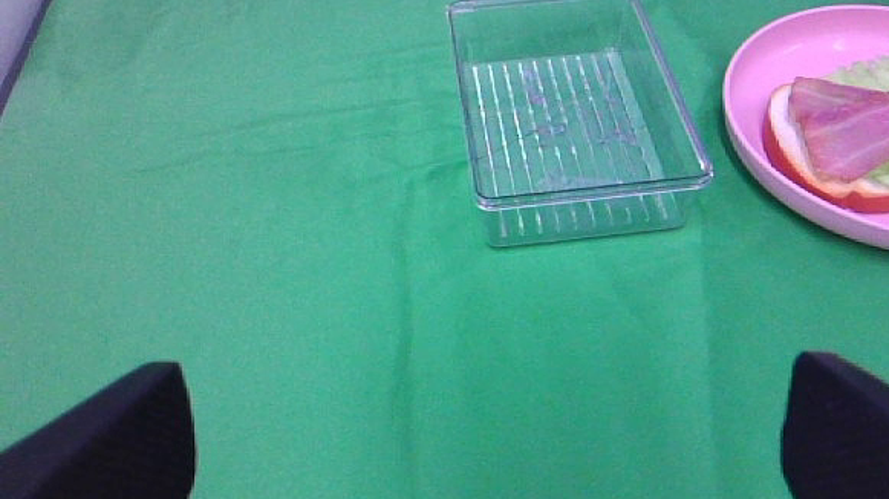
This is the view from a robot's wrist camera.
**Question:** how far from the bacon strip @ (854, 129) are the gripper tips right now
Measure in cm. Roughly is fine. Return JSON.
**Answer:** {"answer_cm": 41}

